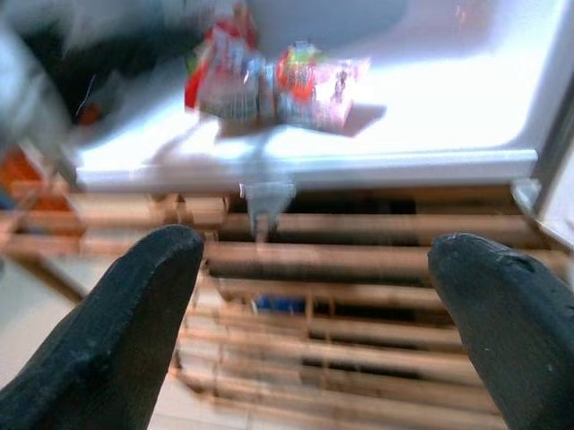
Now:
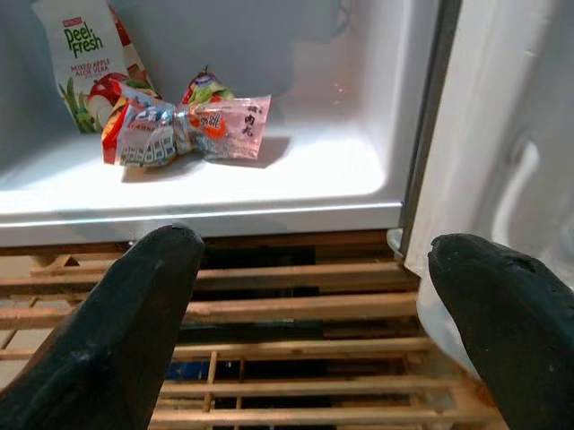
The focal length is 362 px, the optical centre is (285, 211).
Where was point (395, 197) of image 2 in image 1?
[531, 148]
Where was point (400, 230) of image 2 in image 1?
[533, 184]
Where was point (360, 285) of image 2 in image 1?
hidden
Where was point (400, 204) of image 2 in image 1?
[535, 156]
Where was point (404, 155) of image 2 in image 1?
[554, 98]
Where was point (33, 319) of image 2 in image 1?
hidden
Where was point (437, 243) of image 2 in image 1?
on the gripper
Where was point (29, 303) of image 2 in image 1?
hidden
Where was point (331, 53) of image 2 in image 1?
out of view
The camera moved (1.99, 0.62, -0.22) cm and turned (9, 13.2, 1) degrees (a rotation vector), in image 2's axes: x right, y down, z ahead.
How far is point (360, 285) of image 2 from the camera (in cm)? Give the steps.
In image 1: hidden, so can't triangulate
Estimated depth: about 25.0 cm
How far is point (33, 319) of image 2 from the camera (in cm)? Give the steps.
In image 1: hidden, so can't triangulate
Estimated depth: about 24.1 cm
